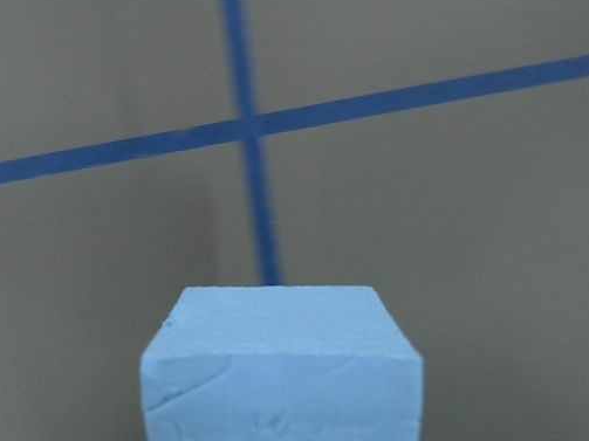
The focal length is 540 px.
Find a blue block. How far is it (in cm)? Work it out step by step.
Location: (247, 364)
Opposite edges: (142, 363), (422, 363)
Size in the image = 422 − 142 = 280 px
True size ≈ 6.0 cm
Distance from the camera = focal length × true size / size in the image = 540 × 6.0 / 280 = 11.6 cm
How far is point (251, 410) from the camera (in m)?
0.117
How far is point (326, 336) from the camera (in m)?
0.125
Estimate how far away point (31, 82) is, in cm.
25.3
